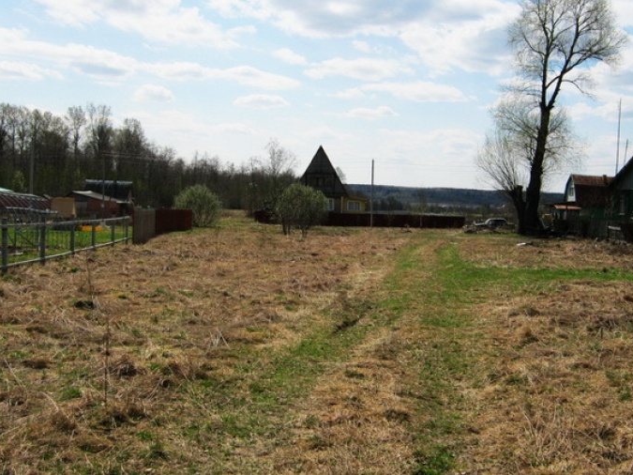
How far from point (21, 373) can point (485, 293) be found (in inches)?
404

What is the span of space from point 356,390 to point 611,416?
2312 millimetres

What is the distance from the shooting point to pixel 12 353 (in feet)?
22.5

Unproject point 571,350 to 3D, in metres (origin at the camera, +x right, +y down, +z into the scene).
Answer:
(3.24, 1.44, 7.79)

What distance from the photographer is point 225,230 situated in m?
44.2

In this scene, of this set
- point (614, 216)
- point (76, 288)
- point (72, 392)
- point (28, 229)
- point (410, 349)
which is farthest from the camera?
point (614, 216)

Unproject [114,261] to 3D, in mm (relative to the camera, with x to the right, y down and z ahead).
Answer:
(-5710, 678, 17504)

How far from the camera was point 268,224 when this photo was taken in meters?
60.8

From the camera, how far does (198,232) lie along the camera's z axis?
130 feet

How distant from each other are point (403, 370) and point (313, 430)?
2.33m

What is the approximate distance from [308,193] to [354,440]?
3671 centimetres

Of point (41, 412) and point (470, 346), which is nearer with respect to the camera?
point (41, 412)

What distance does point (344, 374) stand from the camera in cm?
691

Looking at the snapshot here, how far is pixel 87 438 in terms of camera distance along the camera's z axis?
15.0ft

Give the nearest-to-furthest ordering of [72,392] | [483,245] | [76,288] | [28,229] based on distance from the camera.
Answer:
[72,392], [76,288], [28,229], [483,245]

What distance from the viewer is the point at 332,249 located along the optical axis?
91.2 ft

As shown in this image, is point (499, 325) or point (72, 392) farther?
point (499, 325)

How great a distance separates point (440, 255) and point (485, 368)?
18.8 m

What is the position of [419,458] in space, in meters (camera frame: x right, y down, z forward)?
(0.77, 1.65, 4.58)

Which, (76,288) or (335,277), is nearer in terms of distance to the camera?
(76,288)

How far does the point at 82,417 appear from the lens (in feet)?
16.3

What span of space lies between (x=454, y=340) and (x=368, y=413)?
379cm

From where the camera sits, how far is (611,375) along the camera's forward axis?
6.48 meters
